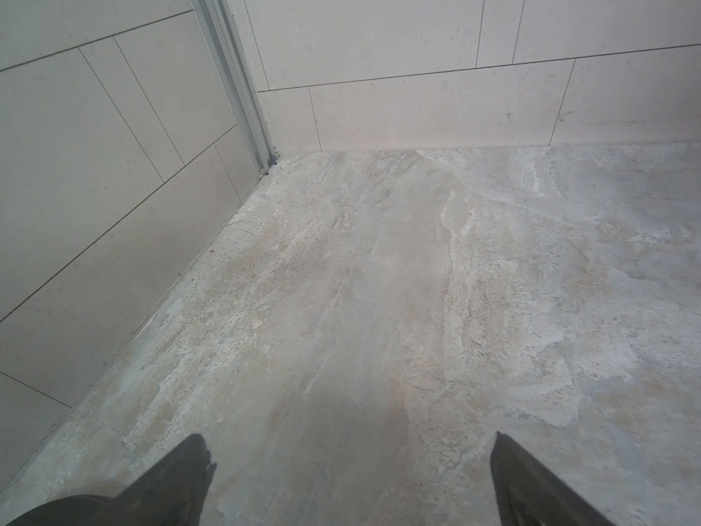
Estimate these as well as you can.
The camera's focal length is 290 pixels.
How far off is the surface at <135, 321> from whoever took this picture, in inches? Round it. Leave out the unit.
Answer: 12
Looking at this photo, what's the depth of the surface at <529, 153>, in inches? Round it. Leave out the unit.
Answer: 13
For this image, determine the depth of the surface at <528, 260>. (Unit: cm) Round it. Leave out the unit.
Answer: 23
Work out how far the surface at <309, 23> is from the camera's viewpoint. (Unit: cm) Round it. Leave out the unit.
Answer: 40
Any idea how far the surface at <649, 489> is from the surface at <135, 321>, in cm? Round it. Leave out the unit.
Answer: 39
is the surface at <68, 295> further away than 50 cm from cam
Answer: no
